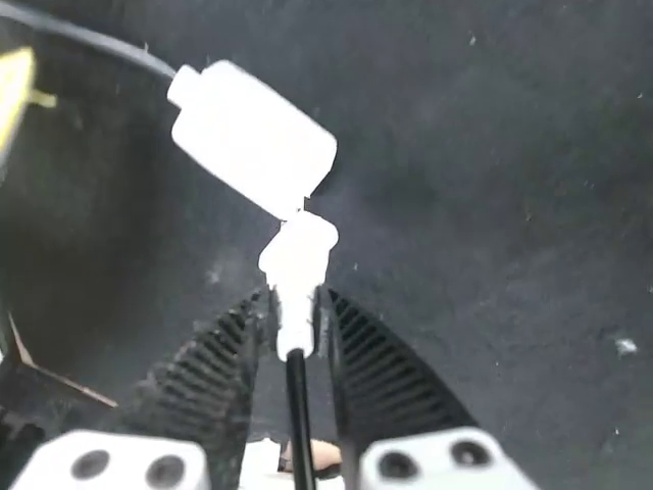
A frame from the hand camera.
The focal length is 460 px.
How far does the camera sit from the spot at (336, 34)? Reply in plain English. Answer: The spot at (336, 34) has a depth from the camera of 15 cm.
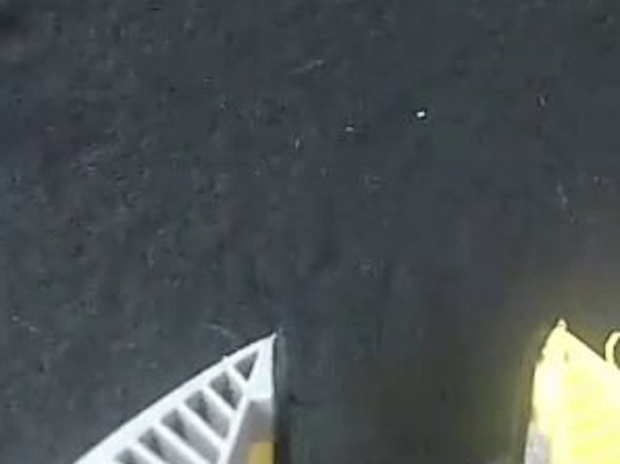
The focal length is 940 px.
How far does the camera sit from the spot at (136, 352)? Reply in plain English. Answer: The spot at (136, 352) has a depth from the camera of 19 cm.
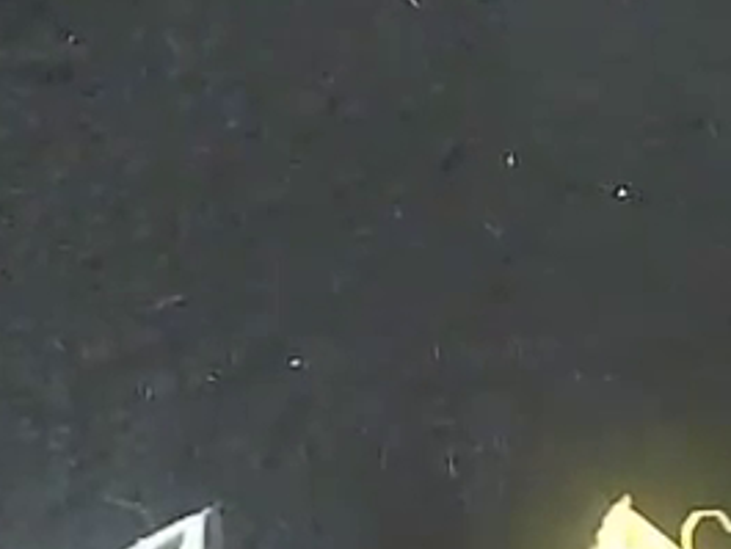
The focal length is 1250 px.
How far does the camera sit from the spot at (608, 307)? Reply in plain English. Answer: The spot at (608, 307) has a depth from the camera of 24 cm.
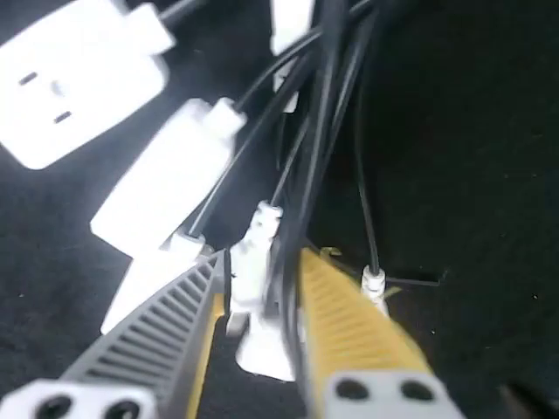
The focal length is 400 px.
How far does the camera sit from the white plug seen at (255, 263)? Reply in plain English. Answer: The white plug seen at (255, 263) has a depth from the camera of 13 cm.
